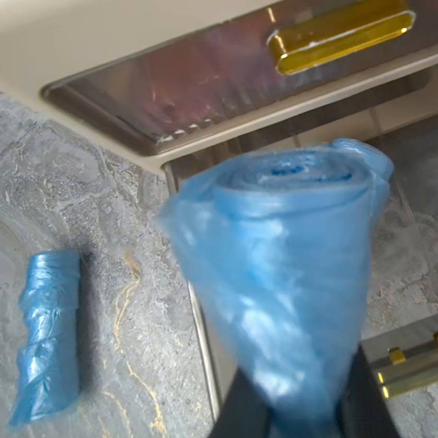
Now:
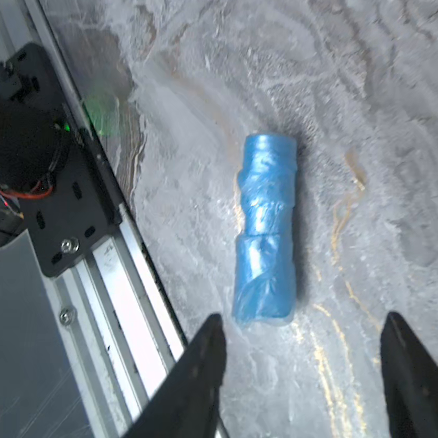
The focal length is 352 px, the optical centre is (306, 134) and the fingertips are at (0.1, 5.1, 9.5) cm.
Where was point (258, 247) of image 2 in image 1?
[34, 354]
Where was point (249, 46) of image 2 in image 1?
[44, 177]
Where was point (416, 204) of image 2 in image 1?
[178, 280]
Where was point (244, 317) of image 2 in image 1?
[16, 422]
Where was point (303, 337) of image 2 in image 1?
[91, 424]
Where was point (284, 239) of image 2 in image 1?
[63, 339]
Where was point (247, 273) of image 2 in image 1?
[24, 380]
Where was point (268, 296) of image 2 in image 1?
[43, 395]
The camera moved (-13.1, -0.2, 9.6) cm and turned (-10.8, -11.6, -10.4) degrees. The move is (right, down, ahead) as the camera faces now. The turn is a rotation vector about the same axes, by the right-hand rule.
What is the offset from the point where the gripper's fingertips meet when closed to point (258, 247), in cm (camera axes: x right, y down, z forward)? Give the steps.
Match in image 1: (34, 354)
Lens distortion: small
Without the rotation = (34, 354) rotated by (10.8, 11.6, 10.4) degrees = (126, 215)
Disparity in x = 126 − 258 = -132 px
Pixels from centre = 126 − 306 = -180 px
Depth = (focal length × move right − pixels from centre × move ahead) / disparity = (352 × (-13.1) − (-180) × 9.6) / (-132) = (-4611.2 − (-1728)) / (-132) = -2883.2 / (-132) = 21.8 cm
Right of the camera ≈ -3.0 cm
Down from the camera ≈ 6.5 cm
Offset = (right, down, depth) − fingertips = (-3.0, 6.5, 21.8) − (0.1, 5.1, 9.5) = (-3.1, 1.4, 12.3) cm
If I closed now, would that point be between the fingertips? no
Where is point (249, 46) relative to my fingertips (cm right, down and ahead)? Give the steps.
Match in image 1: (44, 177)
Lens distortion: small
Without the rotation = (44, 177) rotated by (10.8, 11.6, 10.4) degrees = (143, 73)
Disparity in x = 143 − 249 = -106 px
Pixels from centre = 143 − 306 = -163 px
Depth = (focal length × move right − pixels from centre × move ahead) / disparity = (352 × (-13.1) − (-163) × 9.6) / (-106) = (-4611.2 − (-1564.8)) / (-106) = -3046.4 / (-106) = 28.7 cm
Right of the camera ≈ -4.7 cm
Down from the camera ≈ -6.7 cm
Offset = (right, down, depth) − fingertips = (-4.7, -6.7, 28.7) − (0.1, 5.1, 9.5) = (-4.8, -11.8, 19.2) cm
If I closed now, would that point be between the fingertips? no
